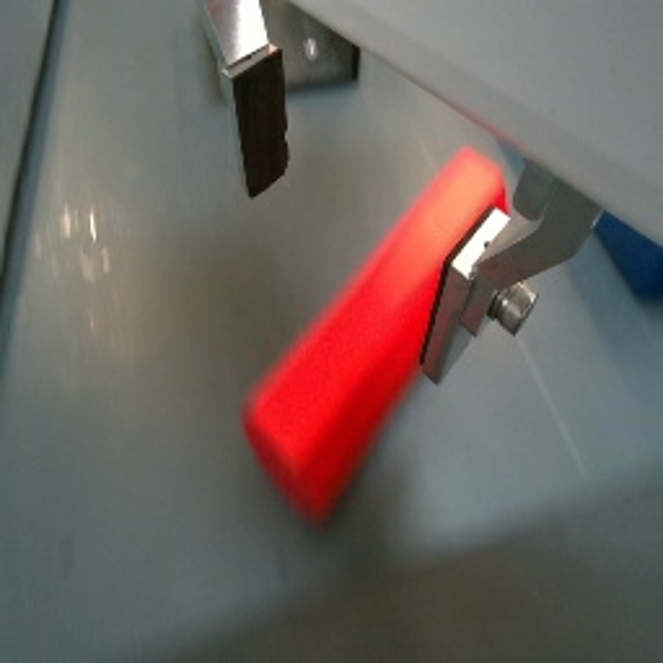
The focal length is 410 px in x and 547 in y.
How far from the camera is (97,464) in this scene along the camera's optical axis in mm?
167

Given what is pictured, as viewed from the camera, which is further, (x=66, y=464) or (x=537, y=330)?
(x=537, y=330)

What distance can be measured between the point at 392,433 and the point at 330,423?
46mm

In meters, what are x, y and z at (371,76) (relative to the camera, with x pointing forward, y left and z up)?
(0.306, -0.036, 0.146)

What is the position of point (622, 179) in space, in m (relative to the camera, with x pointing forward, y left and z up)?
(0.060, -0.045, 0.017)

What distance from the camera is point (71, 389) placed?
182 millimetres

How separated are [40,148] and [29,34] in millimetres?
88

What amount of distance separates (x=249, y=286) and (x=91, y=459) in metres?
0.093

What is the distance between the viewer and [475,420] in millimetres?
179

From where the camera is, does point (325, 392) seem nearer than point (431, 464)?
Yes

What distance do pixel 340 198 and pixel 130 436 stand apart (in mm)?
150

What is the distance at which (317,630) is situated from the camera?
12.6 centimetres

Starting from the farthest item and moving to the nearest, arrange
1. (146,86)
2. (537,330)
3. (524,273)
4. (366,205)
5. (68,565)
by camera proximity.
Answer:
(146,86) > (366,205) > (537,330) > (68,565) > (524,273)

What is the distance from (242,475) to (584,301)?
185 millimetres

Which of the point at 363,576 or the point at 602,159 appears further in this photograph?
the point at 363,576

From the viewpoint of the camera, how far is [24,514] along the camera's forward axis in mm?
157

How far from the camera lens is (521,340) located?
7.85 inches

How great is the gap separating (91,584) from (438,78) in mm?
166

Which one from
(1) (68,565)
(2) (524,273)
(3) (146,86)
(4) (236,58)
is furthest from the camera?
(3) (146,86)

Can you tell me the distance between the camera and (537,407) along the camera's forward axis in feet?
0.600

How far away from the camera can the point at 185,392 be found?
0.183 metres

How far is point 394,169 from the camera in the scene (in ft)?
0.840

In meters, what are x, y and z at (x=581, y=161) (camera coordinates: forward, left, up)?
(0.063, -0.040, 0.020)
